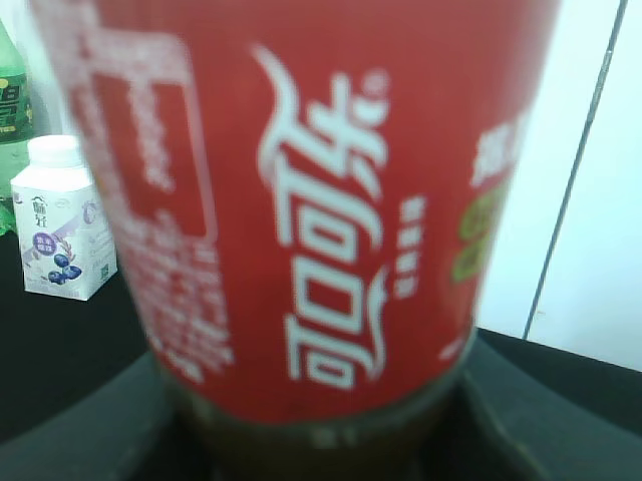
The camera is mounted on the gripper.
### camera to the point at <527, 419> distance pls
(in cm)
6.7 cm.

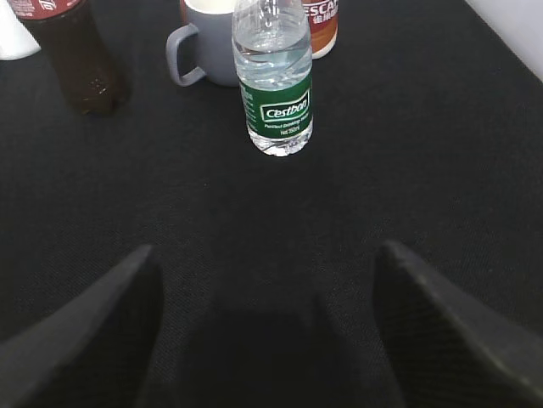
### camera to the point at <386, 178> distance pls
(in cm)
27.3 cm.

